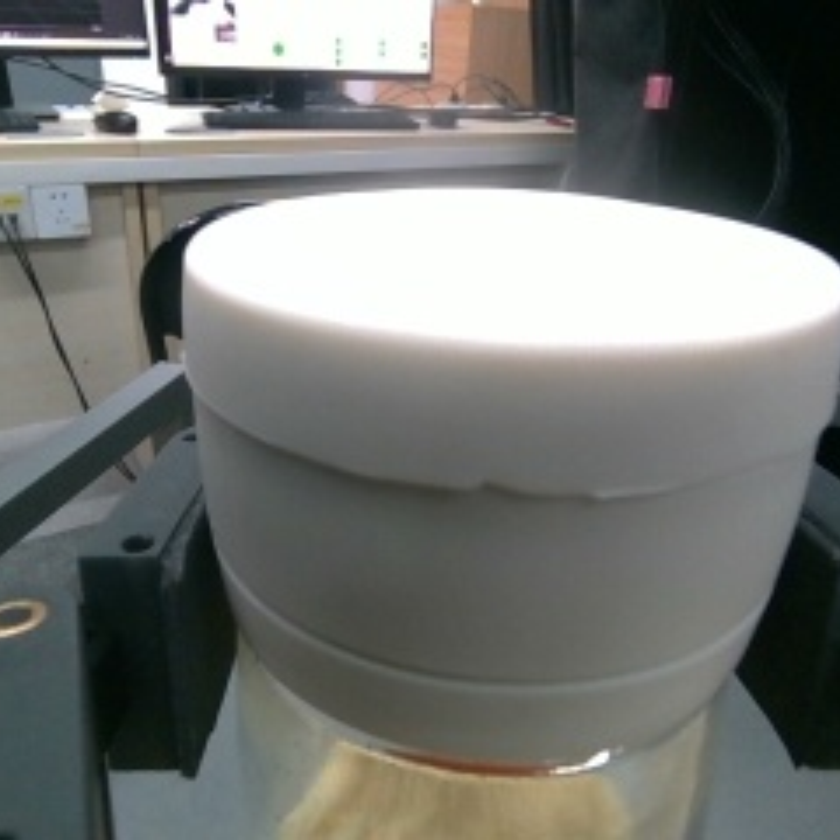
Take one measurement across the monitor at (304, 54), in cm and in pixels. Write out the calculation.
Real size ≈ 60.2 cm
Edge pixels: (159, 54), (432, 54)
Size in pixels = 432 - 159 = 273 px
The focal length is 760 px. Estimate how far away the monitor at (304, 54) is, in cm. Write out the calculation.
Depth = focal length × real size / size in pixels = 760 × 60.2 / 273 = 167.6 cm
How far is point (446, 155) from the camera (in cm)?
156.2
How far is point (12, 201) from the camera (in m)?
1.248
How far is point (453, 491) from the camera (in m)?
0.055
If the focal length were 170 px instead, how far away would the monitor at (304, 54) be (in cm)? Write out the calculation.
Depth = focal length × real size / size in pixels = 170 × 60.2 / 273 = 37.5 cm
